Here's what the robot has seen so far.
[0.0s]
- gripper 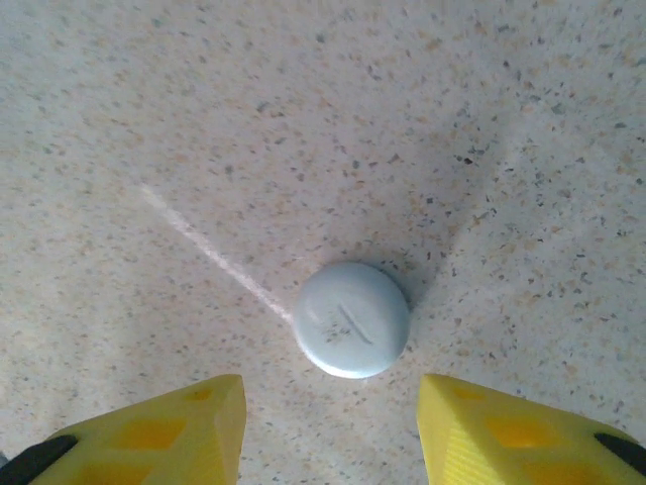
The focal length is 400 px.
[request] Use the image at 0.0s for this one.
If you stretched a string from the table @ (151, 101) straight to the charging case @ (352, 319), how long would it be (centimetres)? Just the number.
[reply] 14
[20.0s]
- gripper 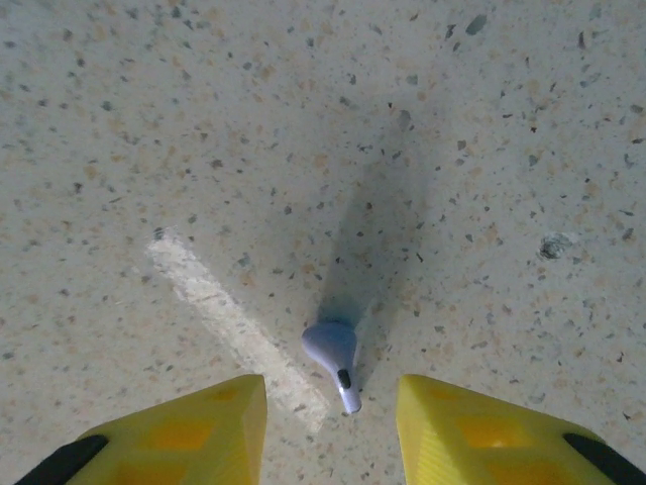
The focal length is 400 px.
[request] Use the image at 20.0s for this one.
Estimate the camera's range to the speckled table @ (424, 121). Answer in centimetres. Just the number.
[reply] 11
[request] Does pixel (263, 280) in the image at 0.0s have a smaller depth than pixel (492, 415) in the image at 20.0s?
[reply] no
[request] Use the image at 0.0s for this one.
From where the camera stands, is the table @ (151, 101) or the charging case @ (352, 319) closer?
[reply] charging case
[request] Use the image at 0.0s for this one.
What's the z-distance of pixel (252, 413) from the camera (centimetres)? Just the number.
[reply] 21
